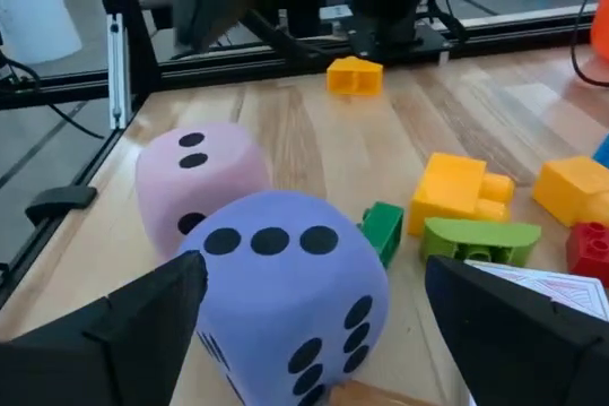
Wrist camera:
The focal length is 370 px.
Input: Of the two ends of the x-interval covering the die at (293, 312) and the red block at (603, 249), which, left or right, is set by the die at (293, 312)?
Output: left
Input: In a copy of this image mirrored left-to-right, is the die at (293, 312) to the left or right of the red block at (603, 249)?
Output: right
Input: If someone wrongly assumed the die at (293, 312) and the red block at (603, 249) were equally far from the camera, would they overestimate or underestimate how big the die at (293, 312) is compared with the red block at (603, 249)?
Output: overestimate
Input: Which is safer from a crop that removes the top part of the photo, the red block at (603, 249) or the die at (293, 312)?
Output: the die
